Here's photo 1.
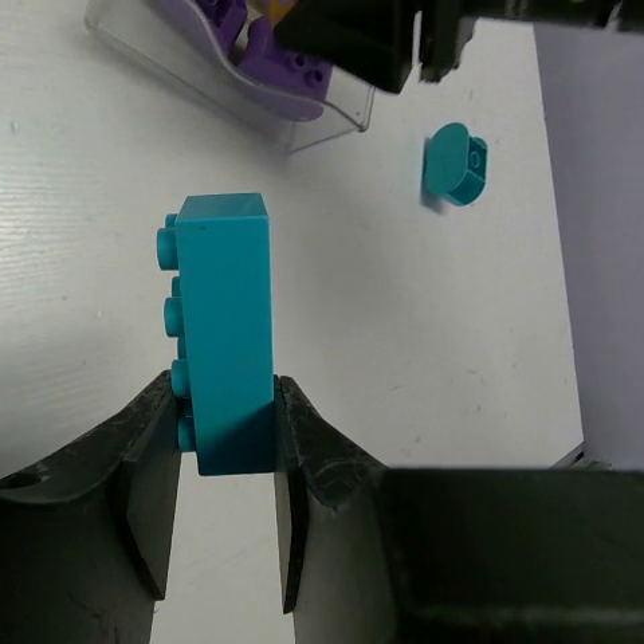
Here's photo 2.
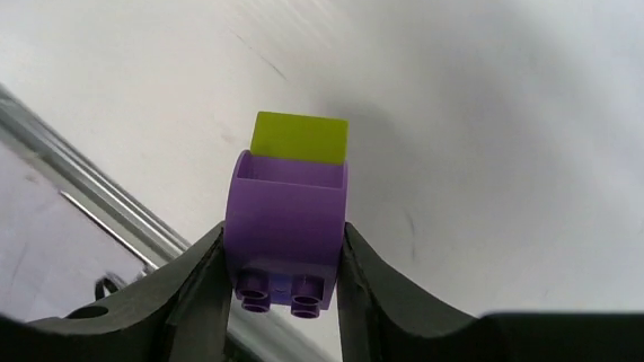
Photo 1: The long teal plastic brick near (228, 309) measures 2.4 cm across.
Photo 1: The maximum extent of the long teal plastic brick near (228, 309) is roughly 6.7 cm.
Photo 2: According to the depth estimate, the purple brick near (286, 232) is 11.9 cm from the camera.
